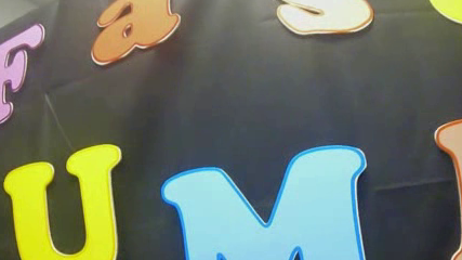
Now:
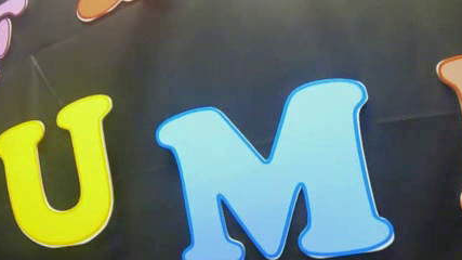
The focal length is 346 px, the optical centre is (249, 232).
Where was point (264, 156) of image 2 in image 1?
[264, 220]
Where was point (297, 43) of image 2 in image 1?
[302, 106]
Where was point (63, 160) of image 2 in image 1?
[70, 205]
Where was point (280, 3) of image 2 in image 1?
[288, 61]
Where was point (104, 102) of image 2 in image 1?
[113, 152]
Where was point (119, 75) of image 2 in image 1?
[129, 125]
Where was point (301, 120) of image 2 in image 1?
[301, 187]
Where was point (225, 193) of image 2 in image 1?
[225, 253]
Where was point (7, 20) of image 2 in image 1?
[23, 51]
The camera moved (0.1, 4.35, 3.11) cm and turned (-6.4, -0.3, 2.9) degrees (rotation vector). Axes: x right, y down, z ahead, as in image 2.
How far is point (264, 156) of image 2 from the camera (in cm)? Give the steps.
Same point in image 1: (264, 220)
Lens distortion: too large to triangulate
Depth by eye ≈ 53.6 cm
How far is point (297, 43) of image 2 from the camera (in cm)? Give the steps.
Same point in image 1: (302, 106)
Lens distortion: too large to triangulate
Depth by eye ≈ 49.2 cm
